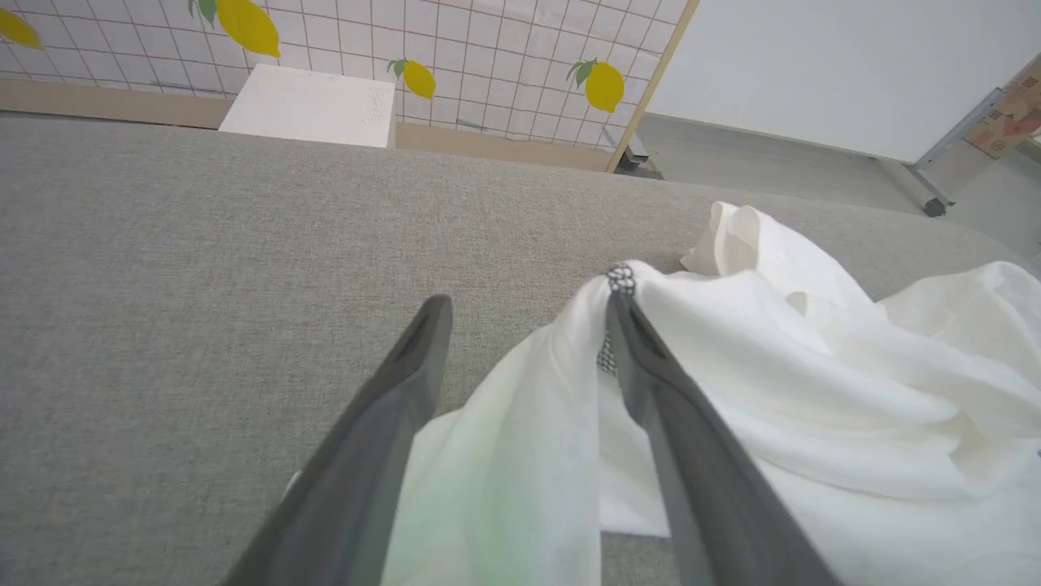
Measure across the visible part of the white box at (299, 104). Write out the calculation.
Actual size: about 22.4 cm
Edges: (236, 97), (392, 115)
Size in the image = sqrt((392 - 236)^2 + (115 - 97)^2) = 157 px
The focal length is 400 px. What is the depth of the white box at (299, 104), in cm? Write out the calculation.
Depth = focal length * actual size / size in the image = 400 * 22.4 / 157 = 57.1 cm
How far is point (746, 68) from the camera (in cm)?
93.4
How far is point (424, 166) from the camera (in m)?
0.241
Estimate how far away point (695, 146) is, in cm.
112.2
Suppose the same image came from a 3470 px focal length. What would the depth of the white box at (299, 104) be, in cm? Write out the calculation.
Depth = focal length * actual size / size in the image = 3470 * 22.4 / 157 = 495.1 cm
